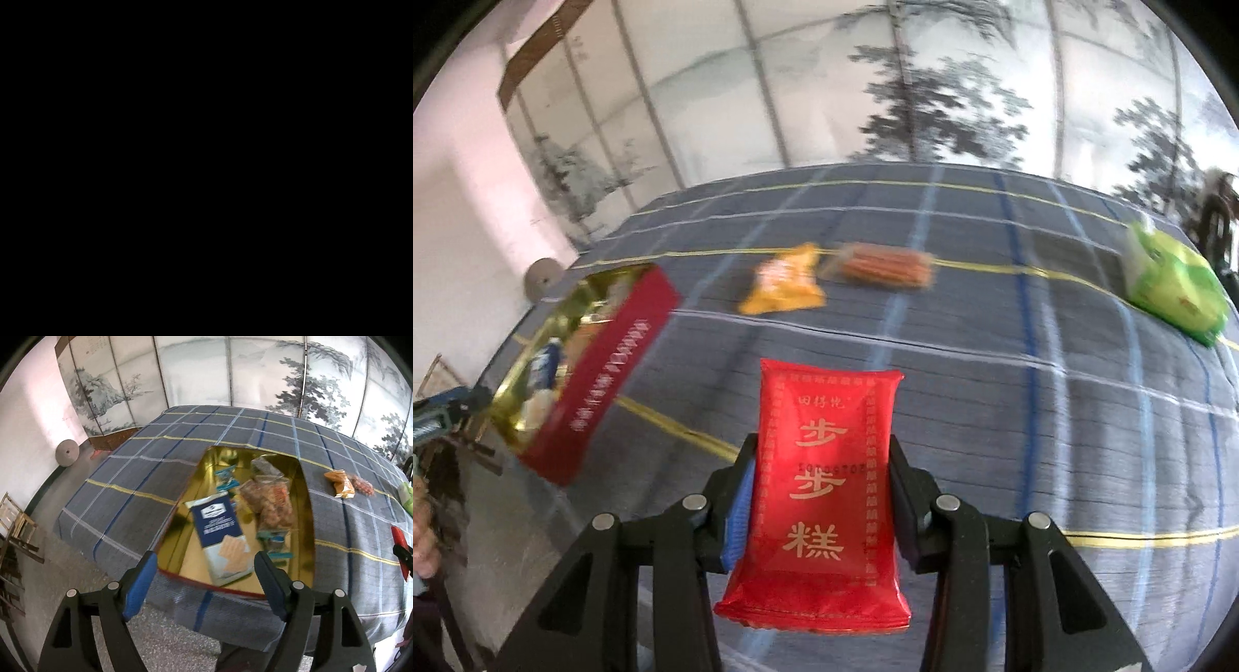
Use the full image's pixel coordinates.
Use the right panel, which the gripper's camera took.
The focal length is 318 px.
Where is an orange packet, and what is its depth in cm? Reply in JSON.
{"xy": [783, 287], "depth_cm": 25.4}
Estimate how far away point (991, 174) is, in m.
0.412
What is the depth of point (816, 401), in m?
0.119
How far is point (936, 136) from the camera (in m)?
0.757
